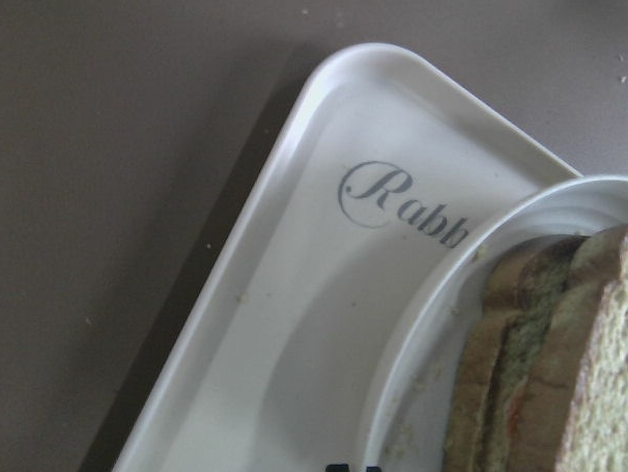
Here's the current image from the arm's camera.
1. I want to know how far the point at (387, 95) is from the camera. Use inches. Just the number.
7.2
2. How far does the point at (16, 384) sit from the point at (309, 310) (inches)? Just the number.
3.6
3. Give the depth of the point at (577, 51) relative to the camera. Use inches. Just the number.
8.7
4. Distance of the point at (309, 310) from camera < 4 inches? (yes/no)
no
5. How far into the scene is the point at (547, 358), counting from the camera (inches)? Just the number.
6.1
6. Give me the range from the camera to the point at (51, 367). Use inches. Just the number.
5.6
